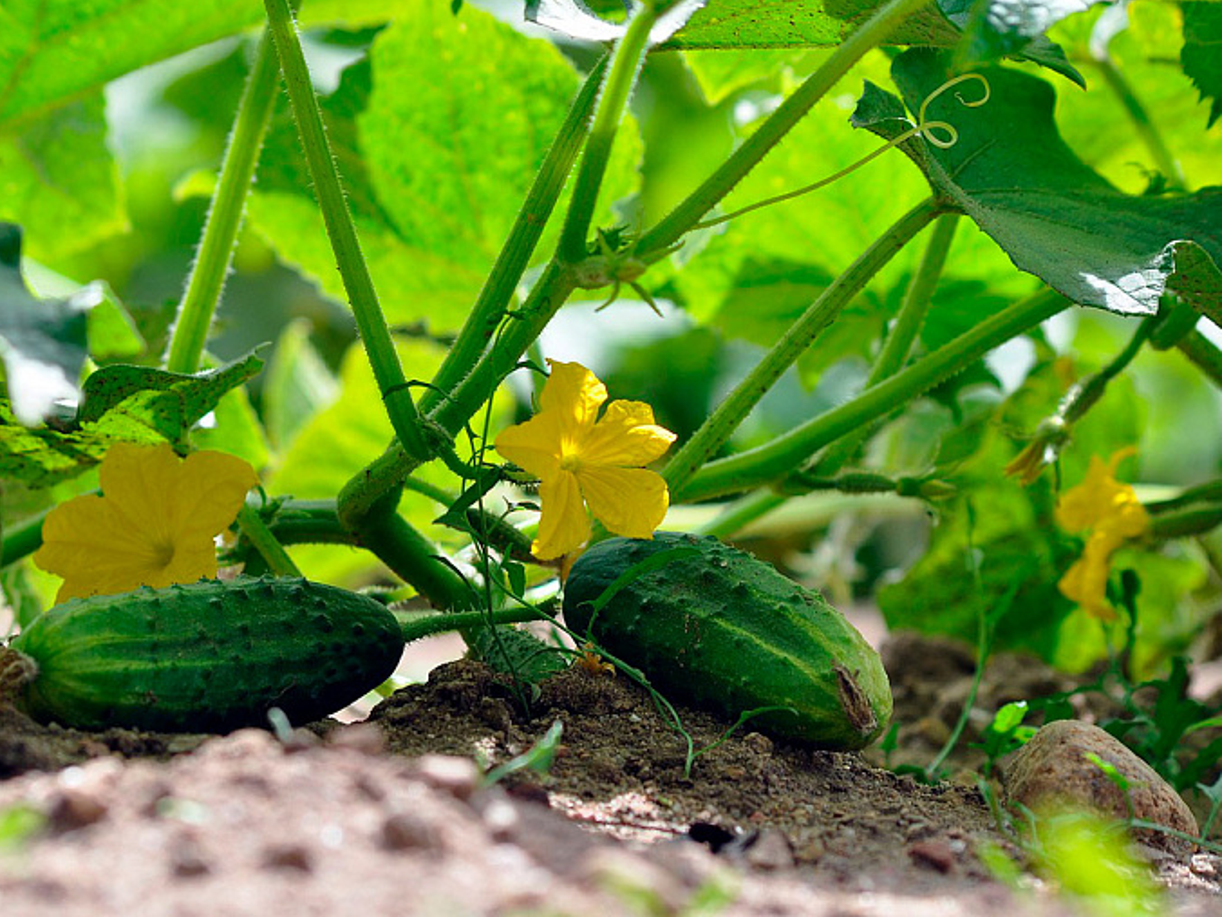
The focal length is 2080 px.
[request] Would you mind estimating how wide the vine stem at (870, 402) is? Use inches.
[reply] around 0.3 inches
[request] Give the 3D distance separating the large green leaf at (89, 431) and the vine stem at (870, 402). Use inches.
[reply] around 9.2 inches
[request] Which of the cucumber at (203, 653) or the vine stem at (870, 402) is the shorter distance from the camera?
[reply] the cucumber
